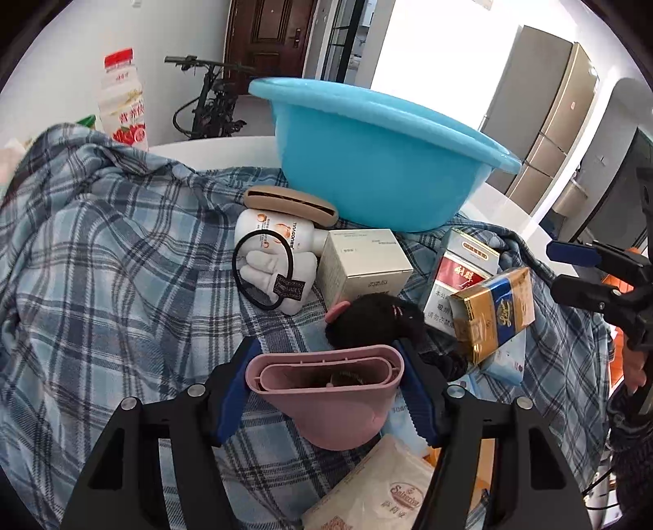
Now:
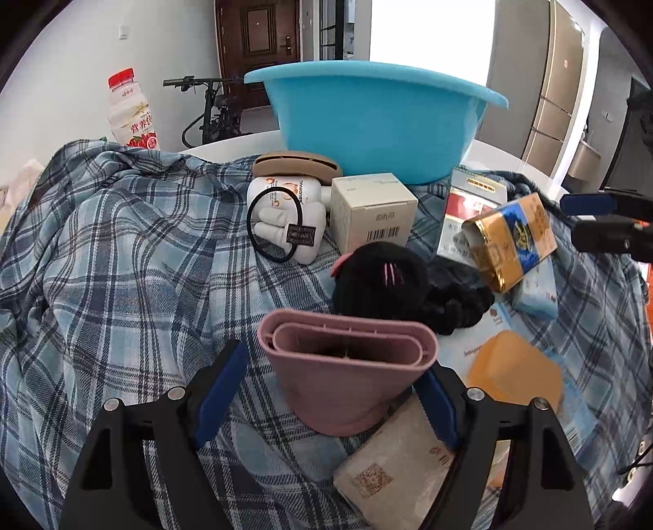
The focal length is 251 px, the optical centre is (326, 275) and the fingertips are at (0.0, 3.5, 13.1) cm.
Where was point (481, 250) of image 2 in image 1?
[463, 324]
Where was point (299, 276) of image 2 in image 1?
[283, 328]
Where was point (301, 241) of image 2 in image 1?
[289, 294]
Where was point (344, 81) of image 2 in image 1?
[352, 124]
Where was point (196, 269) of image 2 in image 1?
[176, 303]
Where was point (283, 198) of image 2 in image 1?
[274, 241]
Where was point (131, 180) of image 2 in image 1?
[112, 183]
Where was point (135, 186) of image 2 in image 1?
[116, 191]
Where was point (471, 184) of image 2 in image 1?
[466, 248]
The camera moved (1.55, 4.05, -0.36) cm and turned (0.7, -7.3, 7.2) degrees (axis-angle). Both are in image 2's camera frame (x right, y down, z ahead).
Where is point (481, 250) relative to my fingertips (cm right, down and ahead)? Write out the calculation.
In image 1: (463, 324)
Lens distortion: too large to triangulate
Estimated depth ≈ 14.7 cm
Right of the camera ≈ 10.6 cm
Down from the camera ≈ -1.8 cm
From the fingertips = (right, down, depth) − fingertips = (10.6, -1.8, 14.7) − (0.0, 3.5, 13.1) = (10.6, -5.3, 1.6) cm
Would the fingertips close on that exact spot? no
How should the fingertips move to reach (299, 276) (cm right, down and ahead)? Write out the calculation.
In image 1: (283, 328)
Lens distortion: small
Without the rotation = (283, 328) rotated by (-0.7, 7.3, -7.2) degrees = (322, 333)
Shift in y = 333 − 276 = 57 px
Pixels from centre = 333 − 275 = 58 px
Depth = (focal length × move down − pixels from centre × move ahead) ÷ shift = (251 × 4.05 − 58 × (-0.36)) ÷ 57 = (1016.55 − (-20.88)) ÷ 57 = 1037.43 ÷ 57 = 18.2 cm
Right of the camera = (x − centre x) × depth ÷ focal length = (299 − 326) × 18.2 ÷ 251 = -2.0 cm
Down from the camera = (y − centre y) × depth ÷ focal length = (276 − 275) × 18.2 ÷ 251 = 0.1 cm
From the fingertips = (right, down, depth) − fingertips = (-2.0, 0.1, 18.2) − (0.0, 3.5, 13.1) = (-2.0, -3.4, 5.1) cm
Would the fingertips close on that exact spot? no
